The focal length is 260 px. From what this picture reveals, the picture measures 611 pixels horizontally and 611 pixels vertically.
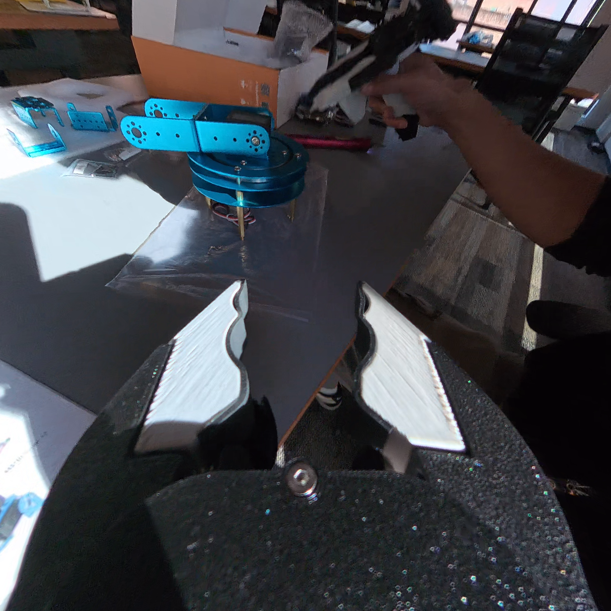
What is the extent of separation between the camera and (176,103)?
0.262 metres

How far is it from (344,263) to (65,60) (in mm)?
1398

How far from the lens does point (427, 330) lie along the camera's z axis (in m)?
0.450

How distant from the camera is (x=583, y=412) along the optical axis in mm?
243

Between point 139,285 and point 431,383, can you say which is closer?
point 431,383

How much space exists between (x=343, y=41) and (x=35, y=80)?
2.108 metres

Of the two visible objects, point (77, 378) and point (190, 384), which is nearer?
point (190, 384)

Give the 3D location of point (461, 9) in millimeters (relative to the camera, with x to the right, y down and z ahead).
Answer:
(2510, -4746, 4277)

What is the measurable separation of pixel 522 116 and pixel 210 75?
7.006 ft

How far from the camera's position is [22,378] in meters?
0.173

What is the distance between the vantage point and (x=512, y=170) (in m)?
0.351

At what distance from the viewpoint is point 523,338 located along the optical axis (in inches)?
51.01

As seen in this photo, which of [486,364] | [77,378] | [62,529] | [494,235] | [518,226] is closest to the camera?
[62,529]

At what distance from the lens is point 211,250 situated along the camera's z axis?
0.274 meters

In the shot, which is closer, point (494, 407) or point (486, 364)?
point (494, 407)

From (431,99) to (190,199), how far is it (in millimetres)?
352

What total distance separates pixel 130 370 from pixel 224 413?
0.158 m

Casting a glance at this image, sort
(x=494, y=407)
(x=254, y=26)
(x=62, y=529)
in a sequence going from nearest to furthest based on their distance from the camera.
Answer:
(x=62, y=529) → (x=494, y=407) → (x=254, y=26)

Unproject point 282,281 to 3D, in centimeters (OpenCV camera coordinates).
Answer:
(-2.3, -2.3, 26.1)

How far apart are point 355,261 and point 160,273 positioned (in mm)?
198

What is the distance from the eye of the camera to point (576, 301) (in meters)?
1.540

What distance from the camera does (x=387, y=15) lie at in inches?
85.55

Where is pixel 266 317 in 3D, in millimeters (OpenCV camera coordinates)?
(-34, 11, 230)
